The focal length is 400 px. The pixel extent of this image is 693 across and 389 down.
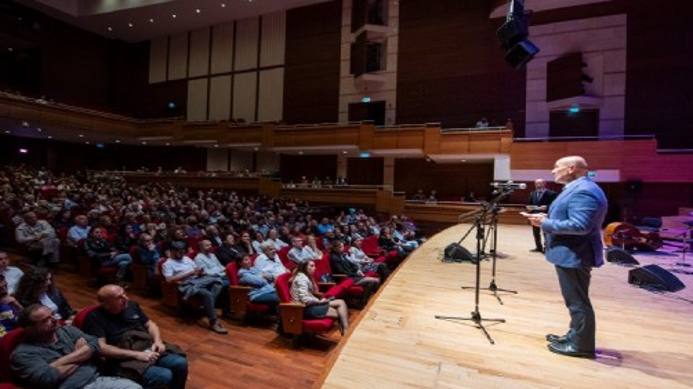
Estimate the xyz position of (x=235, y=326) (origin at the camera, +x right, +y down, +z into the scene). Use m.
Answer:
(-1.28, 1.50, 4.45)

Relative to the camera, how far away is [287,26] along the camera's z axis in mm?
16252

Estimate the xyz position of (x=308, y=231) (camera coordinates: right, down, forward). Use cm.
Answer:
(-79, 72, 786)

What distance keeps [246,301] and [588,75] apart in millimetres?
12074

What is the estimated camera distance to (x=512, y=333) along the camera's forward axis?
3.08 meters

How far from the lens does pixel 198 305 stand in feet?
14.4

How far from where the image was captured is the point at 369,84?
49.0ft

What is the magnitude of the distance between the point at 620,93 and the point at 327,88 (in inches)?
366

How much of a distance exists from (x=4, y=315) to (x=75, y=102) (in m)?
16.6

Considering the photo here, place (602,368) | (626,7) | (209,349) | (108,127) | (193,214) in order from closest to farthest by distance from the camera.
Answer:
(602,368), (209,349), (193,214), (626,7), (108,127)

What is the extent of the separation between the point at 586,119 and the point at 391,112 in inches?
233

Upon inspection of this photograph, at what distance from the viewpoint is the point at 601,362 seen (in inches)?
104

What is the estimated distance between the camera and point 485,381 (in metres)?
2.33

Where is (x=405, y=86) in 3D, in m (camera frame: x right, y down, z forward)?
(2.06, -3.93, 14.50)

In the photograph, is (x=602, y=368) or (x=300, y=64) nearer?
(x=602, y=368)

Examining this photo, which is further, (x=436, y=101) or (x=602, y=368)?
(x=436, y=101)

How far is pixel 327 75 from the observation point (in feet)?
51.2

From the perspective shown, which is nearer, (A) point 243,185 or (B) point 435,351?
(B) point 435,351

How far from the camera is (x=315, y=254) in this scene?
238 inches

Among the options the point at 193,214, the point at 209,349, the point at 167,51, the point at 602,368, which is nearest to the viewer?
the point at 602,368

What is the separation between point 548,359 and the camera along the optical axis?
264 centimetres

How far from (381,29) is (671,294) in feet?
40.3

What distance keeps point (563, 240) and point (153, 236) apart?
5.33 m
